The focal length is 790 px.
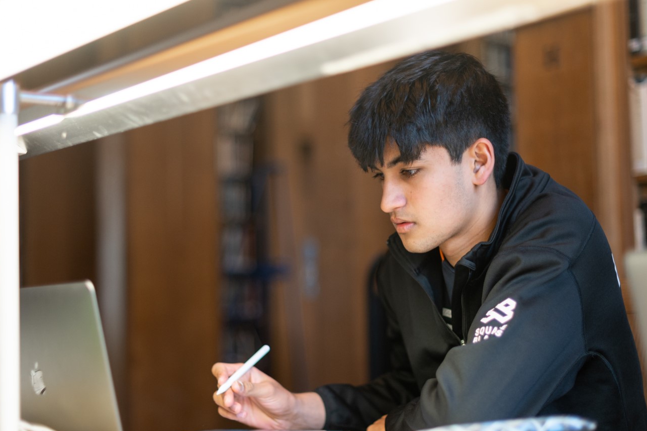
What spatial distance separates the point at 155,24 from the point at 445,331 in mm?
3140

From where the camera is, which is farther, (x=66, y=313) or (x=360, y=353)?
(x=360, y=353)

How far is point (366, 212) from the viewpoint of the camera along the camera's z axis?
5674 millimetres

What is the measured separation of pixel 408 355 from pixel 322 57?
0.67 meters

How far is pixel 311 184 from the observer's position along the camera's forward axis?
5981mm

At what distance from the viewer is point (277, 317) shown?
5895 mm

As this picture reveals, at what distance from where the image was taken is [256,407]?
1.54 metres

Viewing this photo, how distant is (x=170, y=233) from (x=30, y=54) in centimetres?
297

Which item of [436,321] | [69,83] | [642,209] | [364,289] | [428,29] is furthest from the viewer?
[364,289]

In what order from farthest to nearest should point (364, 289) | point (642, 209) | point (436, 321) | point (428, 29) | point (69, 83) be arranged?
point (364, 289) > point (642, 209) > point (436, 321) > point (69, 83) > point (428, 29)

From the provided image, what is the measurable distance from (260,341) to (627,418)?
473 centimetres

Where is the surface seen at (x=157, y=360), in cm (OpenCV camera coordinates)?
(-84, 73, 400)

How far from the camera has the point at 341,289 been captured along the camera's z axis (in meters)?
5.75

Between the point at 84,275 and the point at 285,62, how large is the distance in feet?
9.57

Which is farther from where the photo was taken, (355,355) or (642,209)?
(355,355)

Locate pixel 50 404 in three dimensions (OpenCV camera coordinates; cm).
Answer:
(-42, 29, 123)

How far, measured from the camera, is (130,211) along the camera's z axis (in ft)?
13.1

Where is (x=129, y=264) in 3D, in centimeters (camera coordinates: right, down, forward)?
(-97, 24, 396)

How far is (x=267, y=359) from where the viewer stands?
5877mm

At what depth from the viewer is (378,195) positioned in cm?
566

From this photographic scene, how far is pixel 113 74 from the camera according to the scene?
1.31m

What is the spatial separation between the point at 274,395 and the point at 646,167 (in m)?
1.63

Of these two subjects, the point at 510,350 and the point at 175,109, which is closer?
the point at 510,350
